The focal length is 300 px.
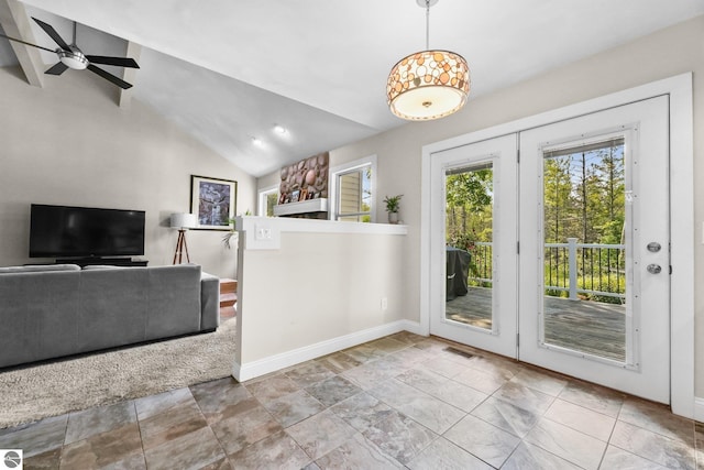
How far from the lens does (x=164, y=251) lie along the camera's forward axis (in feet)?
18.0

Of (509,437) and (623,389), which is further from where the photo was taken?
(623,389)

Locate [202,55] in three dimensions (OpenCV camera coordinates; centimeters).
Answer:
(-119, -143, 235)

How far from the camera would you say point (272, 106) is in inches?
155

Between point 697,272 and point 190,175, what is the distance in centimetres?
672

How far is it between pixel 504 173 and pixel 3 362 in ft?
13.7

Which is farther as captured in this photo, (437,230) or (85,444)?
(437,230)

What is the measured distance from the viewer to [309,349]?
2.48 m

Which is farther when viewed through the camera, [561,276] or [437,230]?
[437,230]

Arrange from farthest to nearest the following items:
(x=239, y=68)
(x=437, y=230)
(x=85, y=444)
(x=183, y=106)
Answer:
(x=183, y=106), (x=437, y=230), (x=239, y=68), (x=85, y=444)

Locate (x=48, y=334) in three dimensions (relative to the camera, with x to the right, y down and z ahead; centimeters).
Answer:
(-238, 78, 232)

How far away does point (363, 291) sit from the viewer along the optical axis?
2.94m

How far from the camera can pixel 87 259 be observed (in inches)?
183

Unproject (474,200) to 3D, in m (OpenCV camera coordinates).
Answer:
(1.15, -0.32, 2.78)

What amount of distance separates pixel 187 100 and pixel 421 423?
209 inches

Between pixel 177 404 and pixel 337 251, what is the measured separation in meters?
1.56

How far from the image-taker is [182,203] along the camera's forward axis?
568cm

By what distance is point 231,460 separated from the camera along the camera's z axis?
1.34m

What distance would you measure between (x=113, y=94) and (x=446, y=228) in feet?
19.4

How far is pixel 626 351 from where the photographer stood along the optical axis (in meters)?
1.97

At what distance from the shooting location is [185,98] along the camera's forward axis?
4641mm

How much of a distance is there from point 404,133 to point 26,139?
5.56m

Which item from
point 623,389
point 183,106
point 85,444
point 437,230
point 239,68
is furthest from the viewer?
point 183,106
